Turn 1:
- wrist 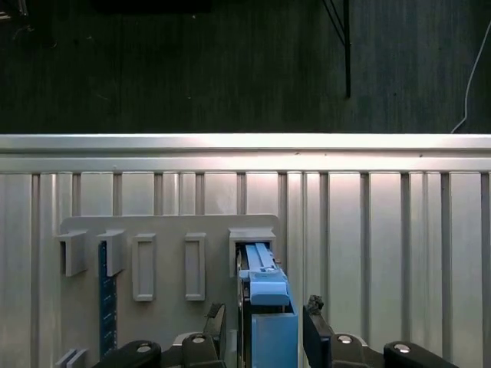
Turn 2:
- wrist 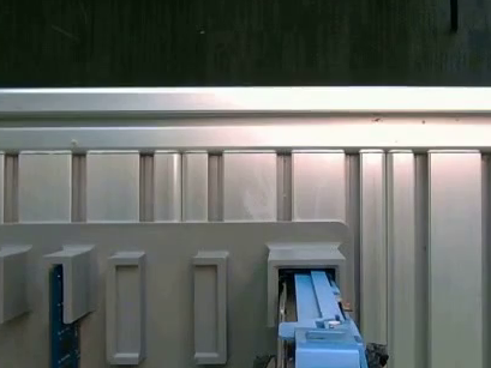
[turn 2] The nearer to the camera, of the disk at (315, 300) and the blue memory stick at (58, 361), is the disk.
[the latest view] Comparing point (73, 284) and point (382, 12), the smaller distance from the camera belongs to point (73, 284).
